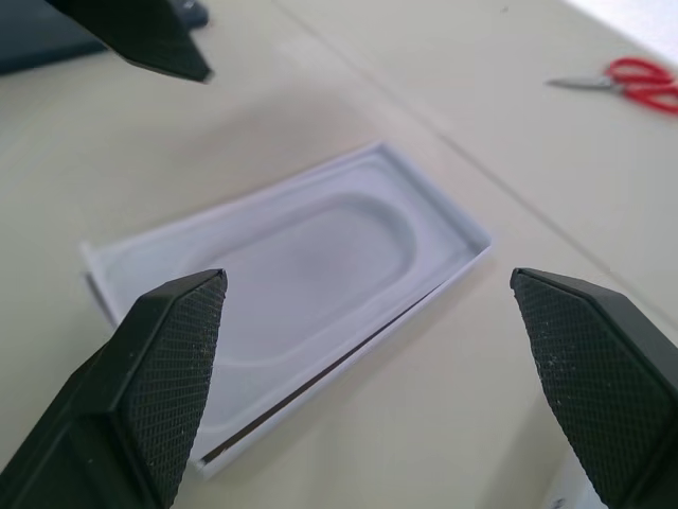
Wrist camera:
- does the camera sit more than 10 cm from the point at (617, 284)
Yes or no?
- yes
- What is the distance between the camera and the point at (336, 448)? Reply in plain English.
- It's 16.3 cm away.
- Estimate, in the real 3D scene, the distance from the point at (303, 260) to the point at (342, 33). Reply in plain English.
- About 26.2 cm, straight-line.
